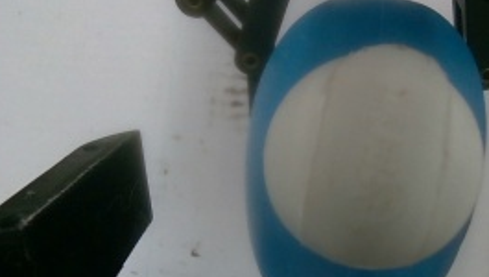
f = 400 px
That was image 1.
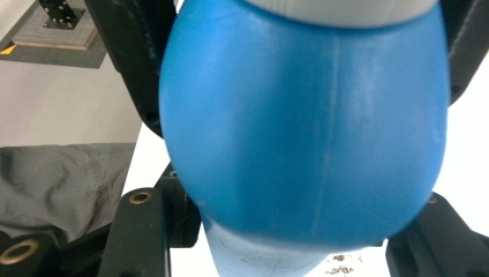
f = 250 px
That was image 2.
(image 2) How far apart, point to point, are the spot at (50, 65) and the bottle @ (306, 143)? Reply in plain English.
Somewhere around 163.7 centimetres.
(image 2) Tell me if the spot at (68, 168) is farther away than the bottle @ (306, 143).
yes
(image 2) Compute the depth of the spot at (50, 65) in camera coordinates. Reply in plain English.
128.0 centimetres, roughly.
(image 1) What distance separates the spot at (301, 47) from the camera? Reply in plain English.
The spot at (301, 47) sits about 8.1 centimetres away.
